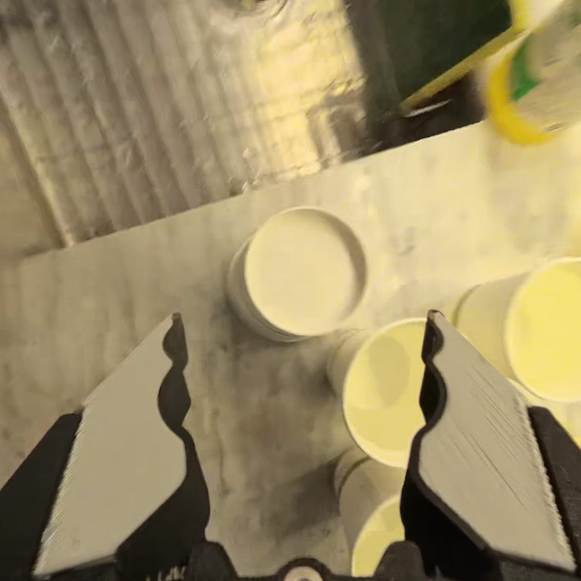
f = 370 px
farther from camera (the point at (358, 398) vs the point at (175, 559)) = The point at (358, 398)
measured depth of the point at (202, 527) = 2.8 inches
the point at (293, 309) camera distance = 7.4 inches
